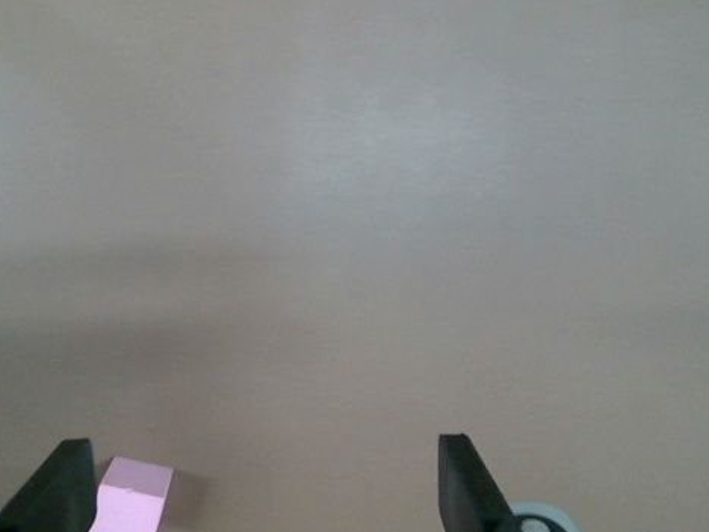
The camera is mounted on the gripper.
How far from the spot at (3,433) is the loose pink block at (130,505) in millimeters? Approximately 165 millimetres.
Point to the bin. I don't see any bin in this image.
